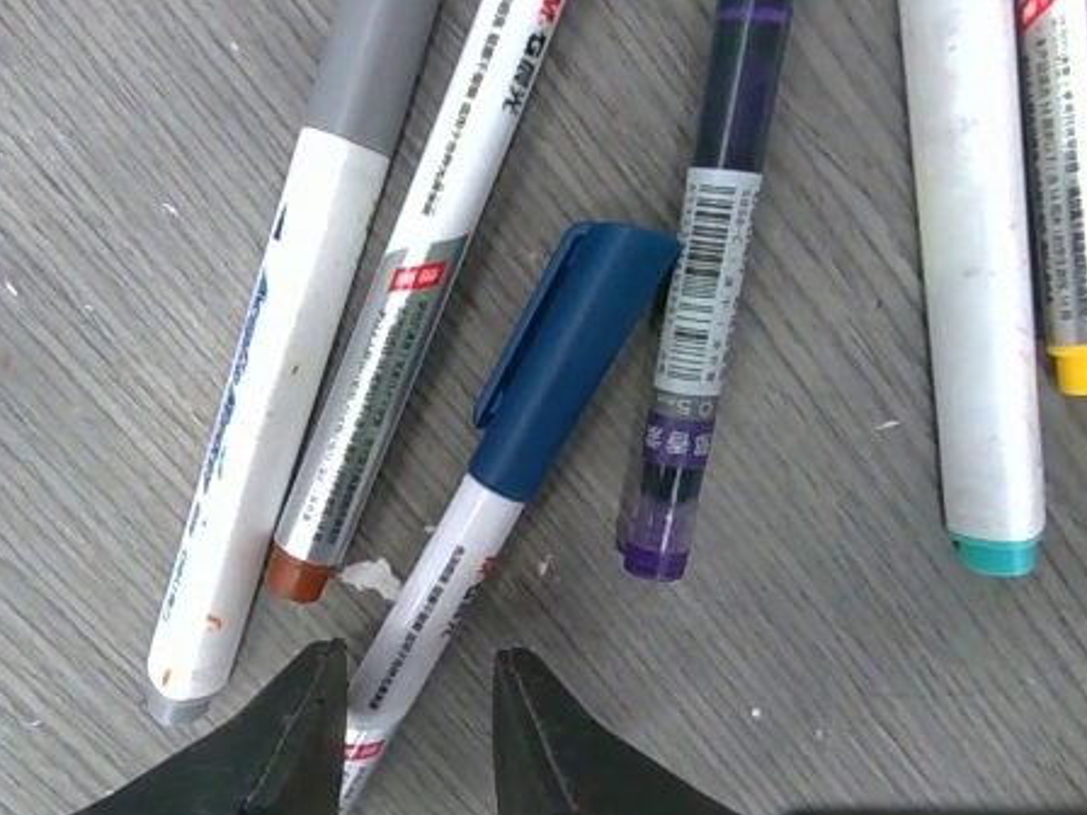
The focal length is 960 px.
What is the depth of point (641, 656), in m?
0.16
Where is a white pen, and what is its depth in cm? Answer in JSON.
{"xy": [382, 30], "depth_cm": 12.2}
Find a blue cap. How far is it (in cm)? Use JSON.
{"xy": [607, 268], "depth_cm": 12.7}
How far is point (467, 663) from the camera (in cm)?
15.9
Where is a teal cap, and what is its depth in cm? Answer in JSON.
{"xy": [996, 559], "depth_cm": 13.9}
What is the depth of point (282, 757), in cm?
9.7
